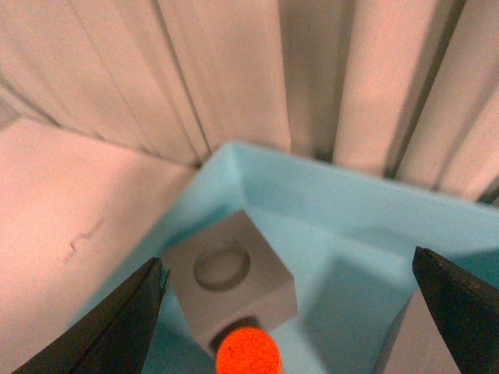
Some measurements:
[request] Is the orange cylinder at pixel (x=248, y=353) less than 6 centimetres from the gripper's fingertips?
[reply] no
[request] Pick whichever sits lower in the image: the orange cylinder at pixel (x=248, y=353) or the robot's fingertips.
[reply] the orange cylinder at pixel (x=248, y=353)
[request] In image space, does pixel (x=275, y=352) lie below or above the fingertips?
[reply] below
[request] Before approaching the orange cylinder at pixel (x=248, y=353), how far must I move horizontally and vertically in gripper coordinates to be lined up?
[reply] 0.9 centimetres left; 14.0 centimetres down
